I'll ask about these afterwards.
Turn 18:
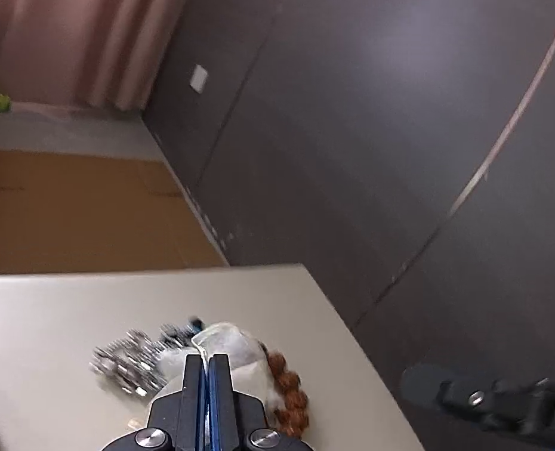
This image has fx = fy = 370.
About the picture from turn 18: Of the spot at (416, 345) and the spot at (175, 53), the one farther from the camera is the spot at (175, 53).
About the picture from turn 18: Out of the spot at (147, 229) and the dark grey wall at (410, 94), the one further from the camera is the spot at (147, 229).
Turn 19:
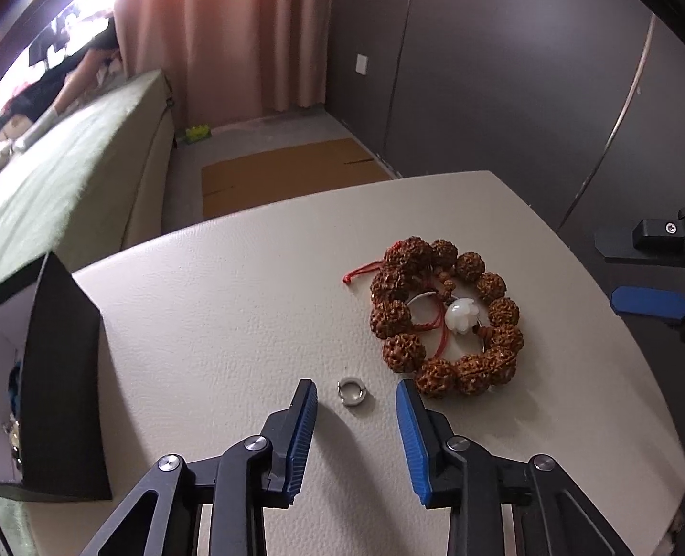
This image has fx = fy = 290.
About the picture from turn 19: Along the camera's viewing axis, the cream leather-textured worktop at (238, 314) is 0.144 m out.
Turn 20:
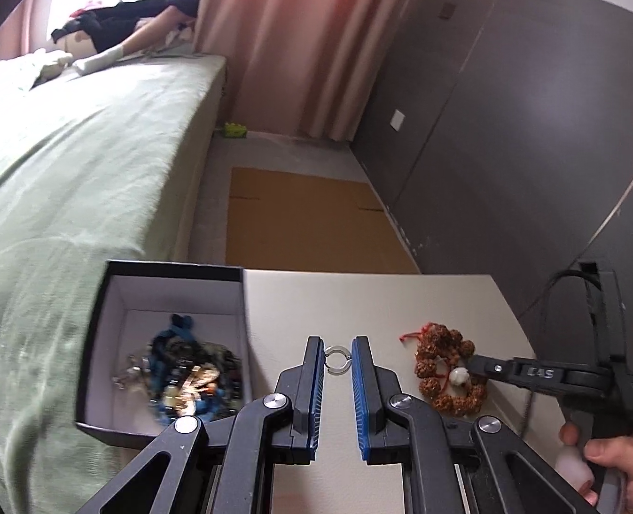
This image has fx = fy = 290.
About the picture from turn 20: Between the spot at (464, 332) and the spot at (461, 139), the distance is 0.806 m.
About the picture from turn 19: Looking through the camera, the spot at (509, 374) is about 0.116 m away.
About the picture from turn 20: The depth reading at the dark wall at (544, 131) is 0.527 m.
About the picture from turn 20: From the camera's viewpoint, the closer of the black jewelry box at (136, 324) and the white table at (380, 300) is the black jewelry box.
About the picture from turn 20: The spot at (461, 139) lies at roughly 0.836 m from the camera.
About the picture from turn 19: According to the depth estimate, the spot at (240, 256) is 0.169 m from the camera.
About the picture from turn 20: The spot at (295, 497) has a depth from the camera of 0.138 m.
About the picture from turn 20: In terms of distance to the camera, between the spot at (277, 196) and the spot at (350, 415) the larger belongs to the spot at (277, 196).
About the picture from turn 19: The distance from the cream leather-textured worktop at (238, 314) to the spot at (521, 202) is 0.247 m.
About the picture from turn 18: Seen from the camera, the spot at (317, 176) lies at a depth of 0.850 m.
